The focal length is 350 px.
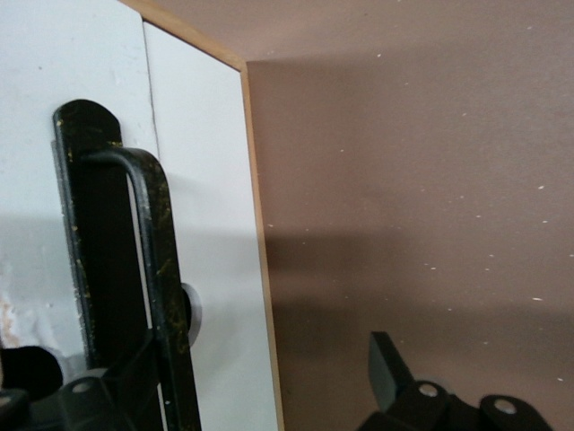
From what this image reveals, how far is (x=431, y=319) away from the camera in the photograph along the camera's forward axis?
0.25 meters

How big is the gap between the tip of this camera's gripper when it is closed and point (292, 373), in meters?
0.15

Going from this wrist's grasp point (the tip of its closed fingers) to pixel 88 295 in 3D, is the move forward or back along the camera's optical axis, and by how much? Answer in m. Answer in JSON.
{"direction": "back", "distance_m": 0.026}

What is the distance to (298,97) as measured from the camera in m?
0.27

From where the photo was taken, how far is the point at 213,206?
23.2cm

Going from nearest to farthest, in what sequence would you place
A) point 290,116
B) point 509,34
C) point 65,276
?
point 65,276 < point 509,34 < point 290,116

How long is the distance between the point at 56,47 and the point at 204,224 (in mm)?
117

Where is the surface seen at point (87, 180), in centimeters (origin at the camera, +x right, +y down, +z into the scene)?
(-8.3, -1.6, 14.1)

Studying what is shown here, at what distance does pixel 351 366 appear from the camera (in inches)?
10.82

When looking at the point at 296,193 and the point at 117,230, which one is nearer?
the point at 117,230

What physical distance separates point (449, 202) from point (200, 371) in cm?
19.4

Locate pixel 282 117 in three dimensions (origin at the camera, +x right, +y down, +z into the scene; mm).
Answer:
(-6, -81, 277)

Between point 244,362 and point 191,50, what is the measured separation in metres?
0.22

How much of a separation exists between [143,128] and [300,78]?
137 millimetres

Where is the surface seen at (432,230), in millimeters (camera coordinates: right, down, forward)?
(99, 8, 241)

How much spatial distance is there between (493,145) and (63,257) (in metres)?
0.24

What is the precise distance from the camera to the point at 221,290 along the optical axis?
234mm

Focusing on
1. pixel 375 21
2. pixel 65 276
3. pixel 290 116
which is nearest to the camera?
pixel 65 276

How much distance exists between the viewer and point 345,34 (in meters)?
0.25

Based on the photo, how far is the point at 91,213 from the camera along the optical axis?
142mm

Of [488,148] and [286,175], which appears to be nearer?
[488,148]

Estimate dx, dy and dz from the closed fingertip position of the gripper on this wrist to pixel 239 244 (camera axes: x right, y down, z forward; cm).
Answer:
(-2.7, -4.4, 9.3)

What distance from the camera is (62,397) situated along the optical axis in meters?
0.10

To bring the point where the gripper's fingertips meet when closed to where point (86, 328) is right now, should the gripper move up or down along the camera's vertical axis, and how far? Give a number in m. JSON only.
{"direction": "up", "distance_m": 0.018}

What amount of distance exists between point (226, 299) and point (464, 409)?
0.545ft

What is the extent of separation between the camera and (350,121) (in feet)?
0.84
